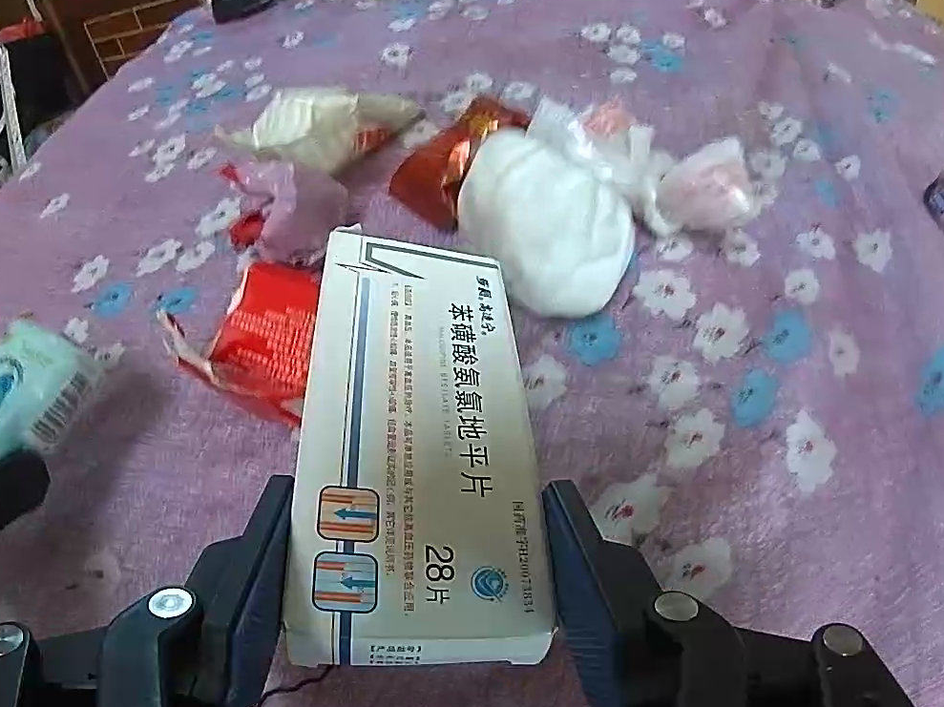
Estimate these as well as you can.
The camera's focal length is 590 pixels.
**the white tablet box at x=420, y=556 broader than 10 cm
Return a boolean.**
false

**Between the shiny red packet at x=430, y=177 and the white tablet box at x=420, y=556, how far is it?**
17.8 cm

